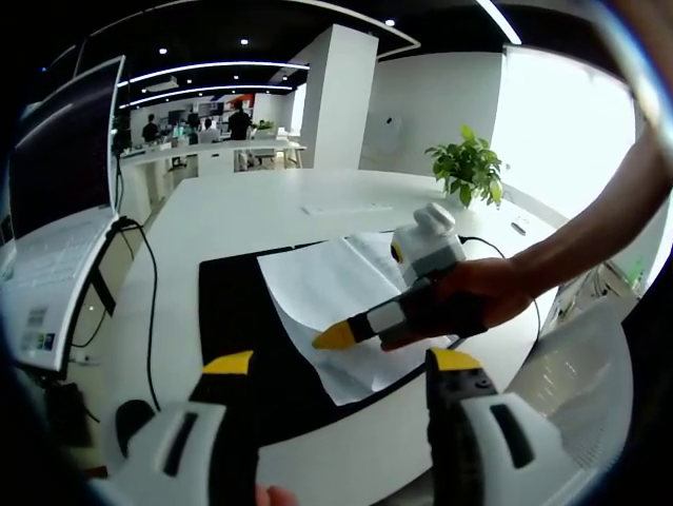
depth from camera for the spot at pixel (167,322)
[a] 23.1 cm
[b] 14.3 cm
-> [a]
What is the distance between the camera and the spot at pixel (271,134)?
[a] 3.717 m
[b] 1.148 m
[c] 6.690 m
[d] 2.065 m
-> [a]
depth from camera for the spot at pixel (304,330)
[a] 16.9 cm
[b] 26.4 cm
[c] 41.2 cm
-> [b]
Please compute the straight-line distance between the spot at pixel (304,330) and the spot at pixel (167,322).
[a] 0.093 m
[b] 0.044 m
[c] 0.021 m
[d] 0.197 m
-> [d]
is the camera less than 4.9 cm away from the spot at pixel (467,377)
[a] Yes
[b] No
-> [b]
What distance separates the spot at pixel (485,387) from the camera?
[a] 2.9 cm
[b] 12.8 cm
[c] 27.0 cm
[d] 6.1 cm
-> [d]
